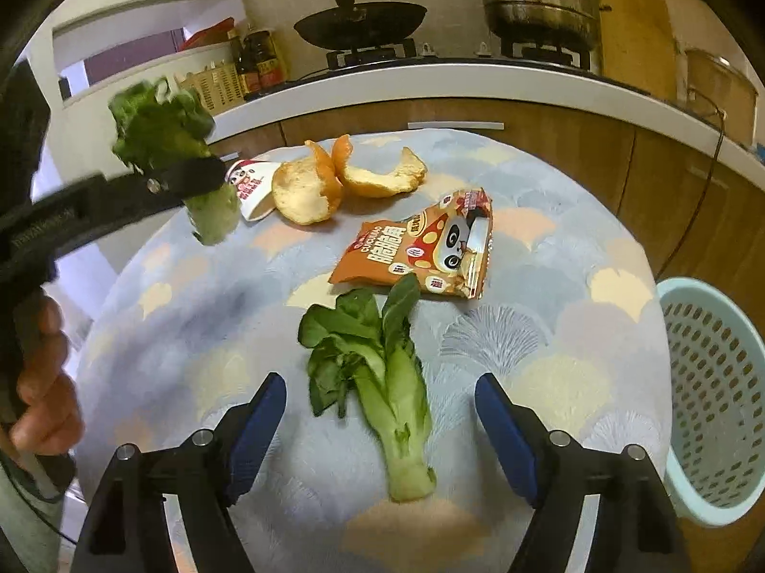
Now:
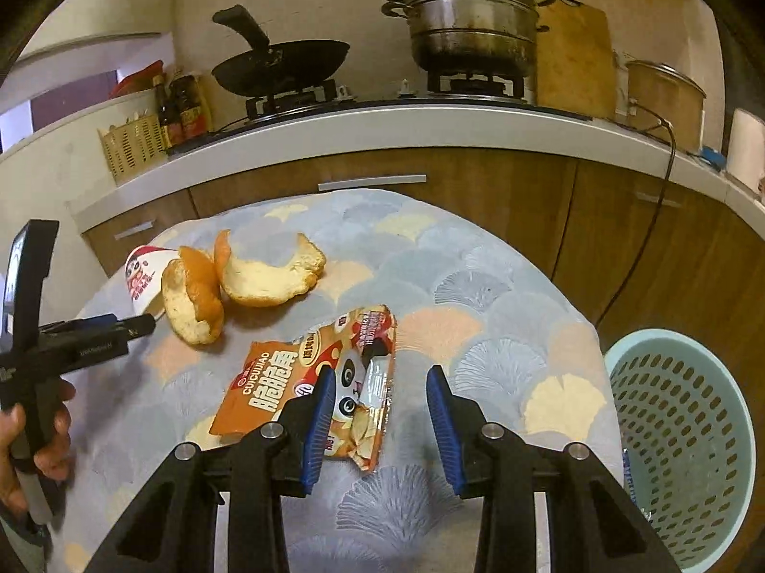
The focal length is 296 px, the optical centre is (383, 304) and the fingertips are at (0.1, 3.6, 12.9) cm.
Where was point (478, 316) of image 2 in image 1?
[552, 219]
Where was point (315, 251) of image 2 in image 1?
[417, 162]
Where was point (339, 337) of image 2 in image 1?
[444, 211]
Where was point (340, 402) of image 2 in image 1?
[445, 259]
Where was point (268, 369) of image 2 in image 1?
[382, 237]
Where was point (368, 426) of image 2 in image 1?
[474, 264]
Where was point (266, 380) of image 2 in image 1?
[380, 243]
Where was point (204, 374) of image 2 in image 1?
[315, 246]
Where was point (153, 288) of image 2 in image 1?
[263, 189]
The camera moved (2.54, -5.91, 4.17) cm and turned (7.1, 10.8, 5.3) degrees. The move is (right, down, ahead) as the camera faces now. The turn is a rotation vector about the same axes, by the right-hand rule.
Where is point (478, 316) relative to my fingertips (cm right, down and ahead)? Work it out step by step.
In image 1: (552, 219)
Lens distortion: too large to triangulate
Depth ≈ 18.7 cm
Right of the camera ≈ 6.2 cm
Down from the camera ≈ 0.8 cm
From the fingertips = (right, down, depth) - fingertips = (6.2, 0.8, 18.7) - (0.1, 3.6, 12.9) = (6.1, -2.8, 5.8) cm
Between the fingers? no
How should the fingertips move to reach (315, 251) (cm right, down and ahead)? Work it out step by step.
In image 1: (417, 162)
Lens distortion: too large to triangulate
Depth ≈ 22.4 cm
Right of the camera ≈ -5.3 cm
Down from the camera ≈ -4.1 cm
From the fingertips = (right, down, depth) - fingertips = (-5.3, -4.1, 22.4) - (0.1, 3.6, 12.9) = (-5.4, -7.7, 9.5) cm
Between the fingers? no
